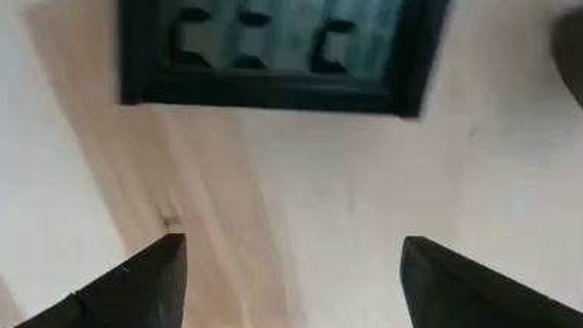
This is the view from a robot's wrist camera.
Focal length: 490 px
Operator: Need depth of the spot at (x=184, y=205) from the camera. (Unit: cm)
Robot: 12.4 centimetres
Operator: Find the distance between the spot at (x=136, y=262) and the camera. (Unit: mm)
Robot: 87 millimetres
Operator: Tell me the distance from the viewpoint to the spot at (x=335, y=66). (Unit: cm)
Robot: 10.1 centimetres
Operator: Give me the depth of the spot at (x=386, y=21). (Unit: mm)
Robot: 98 millimetres
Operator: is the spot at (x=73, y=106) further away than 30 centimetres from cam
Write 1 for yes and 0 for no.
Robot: 0
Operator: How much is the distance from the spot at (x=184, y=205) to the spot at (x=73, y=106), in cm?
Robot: 3.6 centimetres
